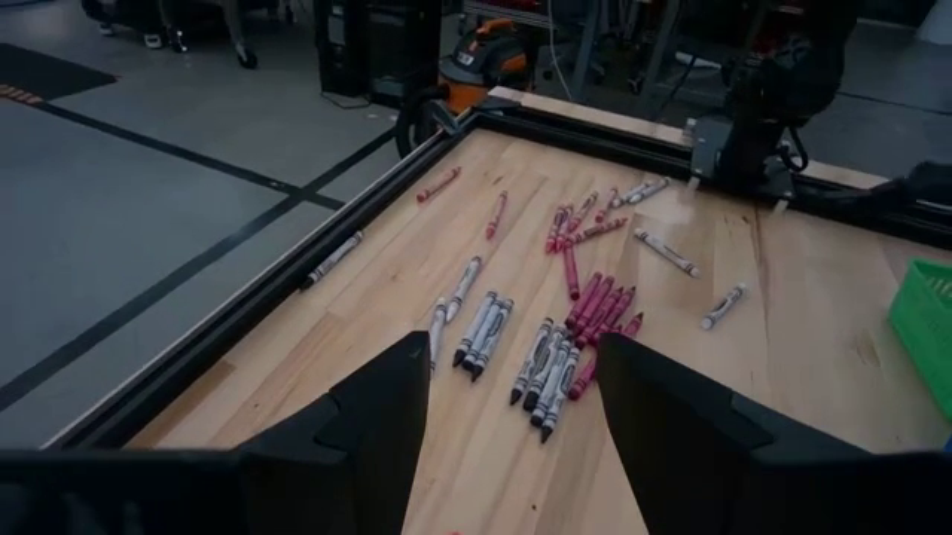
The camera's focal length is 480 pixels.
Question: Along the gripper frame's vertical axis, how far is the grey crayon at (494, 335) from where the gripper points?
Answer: down 4.8 inches

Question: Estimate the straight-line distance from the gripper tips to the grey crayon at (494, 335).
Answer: 10.9 inches

